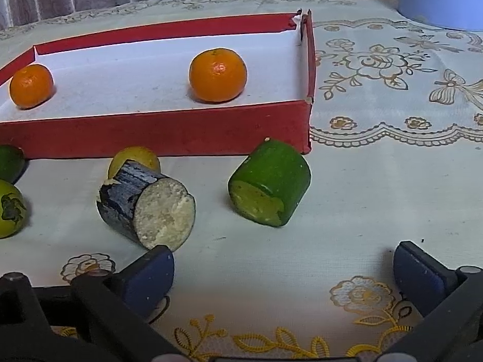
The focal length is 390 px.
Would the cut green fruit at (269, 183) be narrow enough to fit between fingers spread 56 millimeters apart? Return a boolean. True
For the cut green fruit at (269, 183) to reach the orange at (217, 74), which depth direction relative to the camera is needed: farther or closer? Farther
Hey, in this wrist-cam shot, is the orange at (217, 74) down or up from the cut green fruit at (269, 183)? Up
